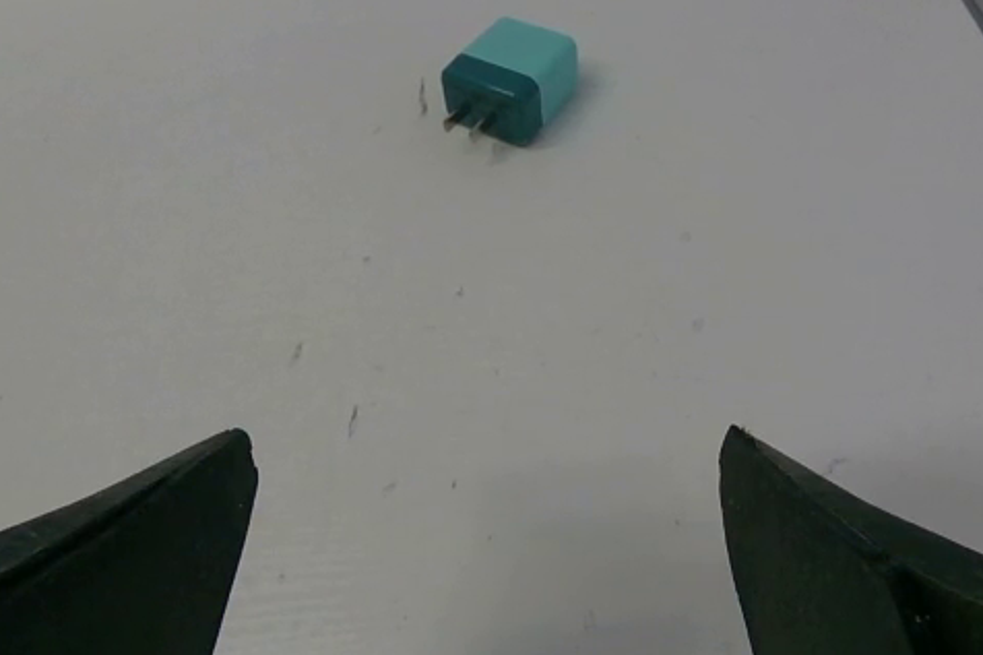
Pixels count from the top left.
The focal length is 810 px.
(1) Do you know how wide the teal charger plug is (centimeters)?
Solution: 5.0
